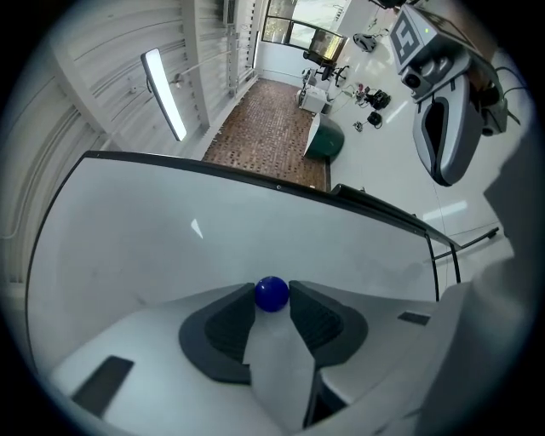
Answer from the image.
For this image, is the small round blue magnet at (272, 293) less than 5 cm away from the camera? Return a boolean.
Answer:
False
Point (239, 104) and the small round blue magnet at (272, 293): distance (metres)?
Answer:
4.766 m
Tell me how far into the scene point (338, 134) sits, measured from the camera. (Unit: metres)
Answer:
2.389 m
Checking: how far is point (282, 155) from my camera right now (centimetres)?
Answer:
274.2 cm
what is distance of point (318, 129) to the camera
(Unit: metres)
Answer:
2.271 m
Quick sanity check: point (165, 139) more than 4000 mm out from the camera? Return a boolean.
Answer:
False
